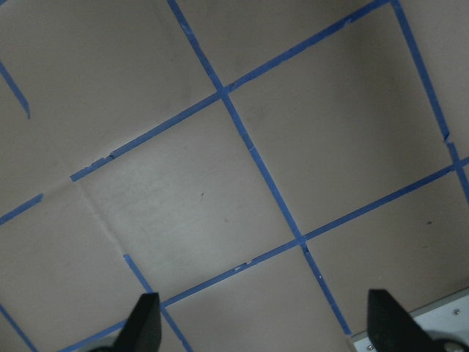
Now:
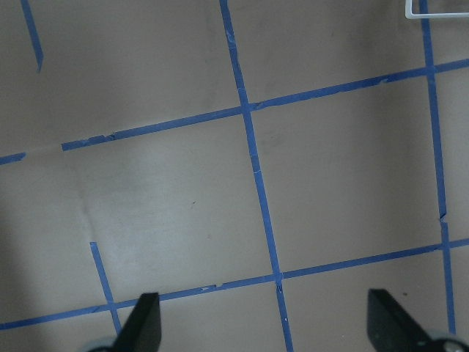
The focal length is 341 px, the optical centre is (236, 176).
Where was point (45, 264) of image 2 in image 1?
[91, 285]
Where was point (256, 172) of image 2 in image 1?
[250, 149]
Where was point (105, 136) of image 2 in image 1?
[105, 158]
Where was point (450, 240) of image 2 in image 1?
[460, 158]
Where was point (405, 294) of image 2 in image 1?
[430, 223]
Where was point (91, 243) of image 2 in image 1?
[125, 256]
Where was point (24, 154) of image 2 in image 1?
[42, 194]
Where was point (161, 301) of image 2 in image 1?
[202, 290]
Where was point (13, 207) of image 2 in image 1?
[48, 243]
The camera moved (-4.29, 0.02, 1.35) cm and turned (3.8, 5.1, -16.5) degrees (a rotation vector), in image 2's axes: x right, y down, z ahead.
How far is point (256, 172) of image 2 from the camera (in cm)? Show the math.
In image 1: (250, 149)
Lens distortion: small
With the camera's turn undone = (250, 149) rotated by (-3.8, -5.1, 16.5) degrees = (224, 172)
Parallax in x = 224 - 256 = -32 px
Pixels from centre = 224 - 236 = -12 px
Depth = (focal length * move right - pixels from centre * move ahead) / parallax = (341 * (-4.29) - (-12) * 1.35) / (-32) = (-1462.89 - (-16.2)) / (-32) = -1446.69 / (-32) = 45.2 cm
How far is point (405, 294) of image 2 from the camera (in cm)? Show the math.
In image 1: (430, 223)
Lens distortion: small
With the camera's turn undone = (430, 223) rotated by (-3.8, -5.1, 16.5) degrees = (371, 291)
Parallax in x = 371 - 405 = -34 px
Pixels from centre = 371 - 236 = 135 px
Depth = (focal length * move right - pixels from centre * move ahead) / parallax = (341 * (-4.29) - 135 * 1.35) / (-34) = (-1462.89 - 182.25) / (-34) = -1645.14 / (-34) = 48.4 cm
